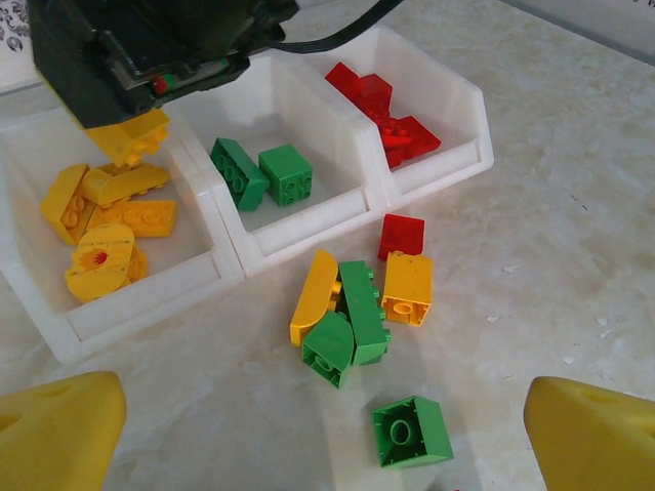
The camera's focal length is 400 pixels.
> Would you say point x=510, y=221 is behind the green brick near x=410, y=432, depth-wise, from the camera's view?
Yes.
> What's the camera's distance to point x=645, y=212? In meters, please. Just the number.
0.370
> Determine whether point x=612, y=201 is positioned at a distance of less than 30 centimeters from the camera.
No.
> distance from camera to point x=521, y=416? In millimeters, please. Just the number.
253
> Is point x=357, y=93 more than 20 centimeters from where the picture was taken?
Yes.
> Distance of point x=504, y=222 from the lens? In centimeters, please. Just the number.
35.6
